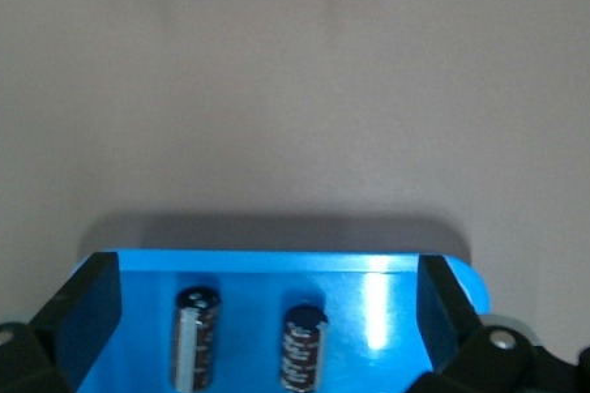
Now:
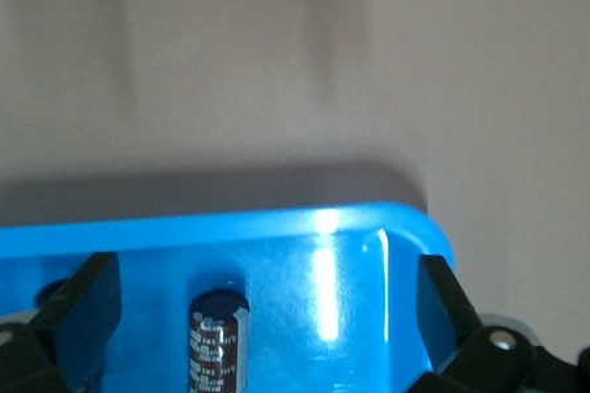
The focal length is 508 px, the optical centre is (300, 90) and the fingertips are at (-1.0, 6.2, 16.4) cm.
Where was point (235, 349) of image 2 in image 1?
[317, 352]
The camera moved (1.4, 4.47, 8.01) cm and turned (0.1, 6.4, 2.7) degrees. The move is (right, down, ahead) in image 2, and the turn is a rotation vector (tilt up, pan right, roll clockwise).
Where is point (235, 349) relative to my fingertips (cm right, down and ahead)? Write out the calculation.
Same point in image 1: (317, 352)
Lens distortion: small
Without the rotation = (317, 352) rotated by (-0.1, -6.4, -2.7) degrees = (273, 354)
Parallax in x = 273 - 235 = 38 px
Pixels from centre = 273 - 300 = -27 px
Depth = (focal length * move right - pixels from centre * move ahead) / parallax = (508 * 1.4 - (-27) * 8.01) / 38 = (711.2 - (-216.27)) / 38 = 927.47 / 38 = 24.4 cm
Right of the camera ~ -3.1 cm
Down from the camera ~ 12.6 cm
Offset = (right, down, depth) - fingertips = (-3.1, 12.6, 24.4) - (-1.0, 6.2, 16.4) = (-2.1, 6.4, 8.0) cm
Between the fingers? no
